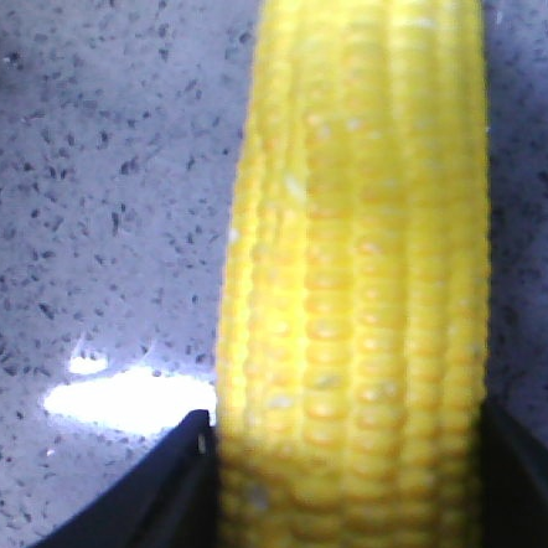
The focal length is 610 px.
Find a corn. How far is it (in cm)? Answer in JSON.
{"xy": [353, 329], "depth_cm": 9.6}
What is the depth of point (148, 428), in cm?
14.3
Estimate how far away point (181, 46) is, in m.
0.14
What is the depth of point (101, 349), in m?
0.14
